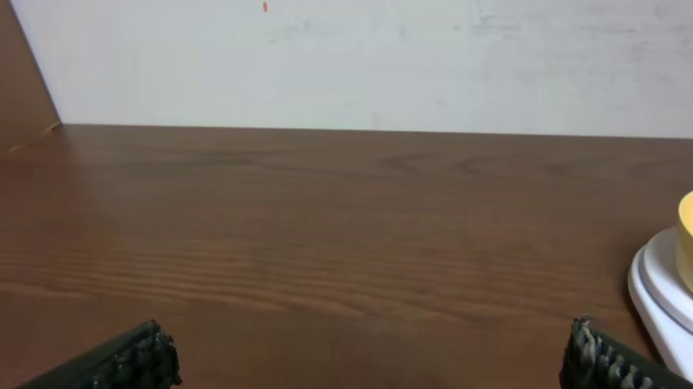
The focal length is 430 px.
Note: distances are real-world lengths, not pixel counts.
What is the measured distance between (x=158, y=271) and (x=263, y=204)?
0.13m

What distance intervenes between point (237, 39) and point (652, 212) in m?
0.53

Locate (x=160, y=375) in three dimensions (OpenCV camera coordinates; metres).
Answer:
(-0.042, 0.041, 0.099)

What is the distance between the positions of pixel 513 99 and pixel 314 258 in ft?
1.20

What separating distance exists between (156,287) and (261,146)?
27.4cm

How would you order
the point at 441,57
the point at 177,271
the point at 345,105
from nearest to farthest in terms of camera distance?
the point at 177,271, the point at 441,57, the point at 345,105

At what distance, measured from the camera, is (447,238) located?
0.39 m

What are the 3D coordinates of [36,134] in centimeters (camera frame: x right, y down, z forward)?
(-44.4, -8.6, 64.1)

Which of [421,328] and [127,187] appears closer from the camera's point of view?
[421,328]

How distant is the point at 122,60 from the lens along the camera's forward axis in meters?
0.62

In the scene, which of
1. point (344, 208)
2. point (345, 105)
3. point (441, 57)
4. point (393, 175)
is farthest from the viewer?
point (345, 105)

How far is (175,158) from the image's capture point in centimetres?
56.6

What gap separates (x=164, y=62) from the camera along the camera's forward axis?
24.15 inches

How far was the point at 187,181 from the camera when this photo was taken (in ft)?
1.67

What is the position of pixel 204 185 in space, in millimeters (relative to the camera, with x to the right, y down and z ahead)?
(-161, -10, 500)

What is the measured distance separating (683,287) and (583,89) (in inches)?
13.80

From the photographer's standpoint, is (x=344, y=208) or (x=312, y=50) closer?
(x=344, y=208)

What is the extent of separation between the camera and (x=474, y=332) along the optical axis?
0.30m

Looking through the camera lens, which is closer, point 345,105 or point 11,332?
point 11,332

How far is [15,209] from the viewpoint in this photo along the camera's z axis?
47.2 cm

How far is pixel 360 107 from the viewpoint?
603 millimetres

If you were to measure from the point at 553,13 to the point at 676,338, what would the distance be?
402 millimetres

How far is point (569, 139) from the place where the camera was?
1.856 ft
